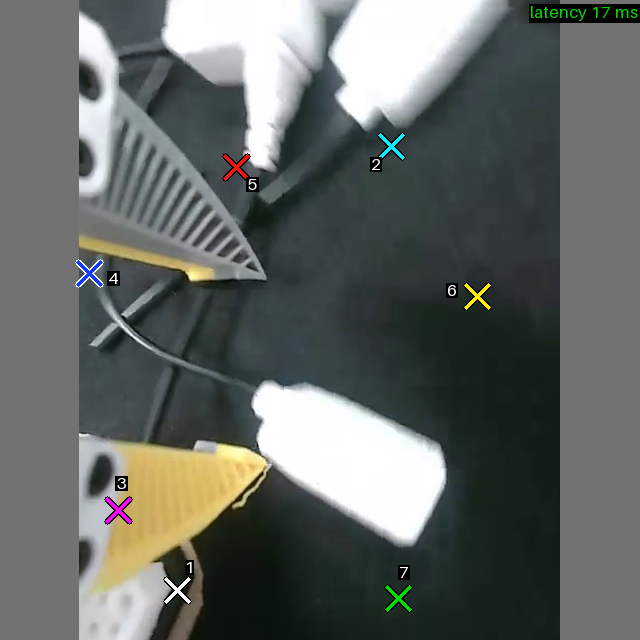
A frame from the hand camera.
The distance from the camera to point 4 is 20.2 cm.
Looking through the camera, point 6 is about 14.8 cm away.
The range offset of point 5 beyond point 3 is 10.2 cm.
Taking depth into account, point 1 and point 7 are 7.9 cm apart.
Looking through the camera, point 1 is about 17.0 cm away.
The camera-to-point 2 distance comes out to 16.2 cm.
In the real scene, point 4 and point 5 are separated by 7.9 cm, point to point.
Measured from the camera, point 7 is 14.9 cm away.
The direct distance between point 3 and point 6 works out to 11.5 cm.
